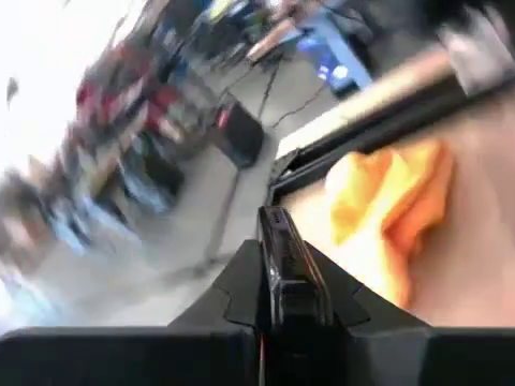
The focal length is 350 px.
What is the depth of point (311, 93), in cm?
272.6
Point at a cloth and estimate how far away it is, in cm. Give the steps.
Pixel: (386, 186)
Endpoints: (326, 184), (428, 226)
Size in the image = sqrt((428 - 326)^2 + (226 - 184)^2) = 110 px
Physical size ≈ 11.1 cm
Distance from the camera = focal length * physical size / size in the image = 350 * 11.1 / 110 = 35.3 cm
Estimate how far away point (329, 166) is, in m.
0.482
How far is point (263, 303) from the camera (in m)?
0.074
